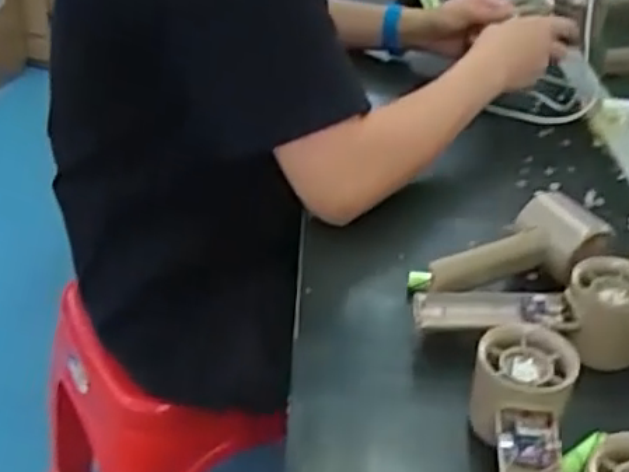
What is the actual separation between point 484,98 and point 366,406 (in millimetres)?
340

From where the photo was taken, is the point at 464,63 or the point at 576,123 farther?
the point at 576,123

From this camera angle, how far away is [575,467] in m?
0.453

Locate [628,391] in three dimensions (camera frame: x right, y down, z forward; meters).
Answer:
(0.205, 0.102, 0.527)

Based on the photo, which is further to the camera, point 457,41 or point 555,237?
point 457,41

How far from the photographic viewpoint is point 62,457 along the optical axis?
115.3cm

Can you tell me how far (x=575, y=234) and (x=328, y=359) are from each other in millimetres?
199

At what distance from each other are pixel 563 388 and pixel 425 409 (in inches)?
3.79

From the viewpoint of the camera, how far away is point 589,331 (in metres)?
0.532

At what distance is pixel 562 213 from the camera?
0.590m

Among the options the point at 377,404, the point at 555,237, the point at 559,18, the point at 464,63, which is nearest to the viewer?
the point at 377,404

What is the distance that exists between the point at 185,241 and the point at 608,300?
39.8 centimetres

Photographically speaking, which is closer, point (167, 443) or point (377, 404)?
point (377, 404)

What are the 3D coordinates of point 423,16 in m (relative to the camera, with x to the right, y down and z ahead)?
(0.124, -0.249, 0.917)

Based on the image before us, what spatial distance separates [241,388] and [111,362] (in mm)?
157

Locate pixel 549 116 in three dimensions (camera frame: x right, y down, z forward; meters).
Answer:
(0.245, -0.124, 0.840)

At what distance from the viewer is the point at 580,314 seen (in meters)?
0.529

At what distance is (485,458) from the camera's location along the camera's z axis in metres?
0.474

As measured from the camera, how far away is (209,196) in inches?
28.96

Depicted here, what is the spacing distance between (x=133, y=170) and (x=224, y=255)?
0.122 meters

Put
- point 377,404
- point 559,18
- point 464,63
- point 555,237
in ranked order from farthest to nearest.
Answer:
1. point 559,18
2. point 464,63
3. point 555,237
4. point 377,404

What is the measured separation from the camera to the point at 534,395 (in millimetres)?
451

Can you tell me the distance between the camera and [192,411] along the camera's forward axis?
2.914 ft
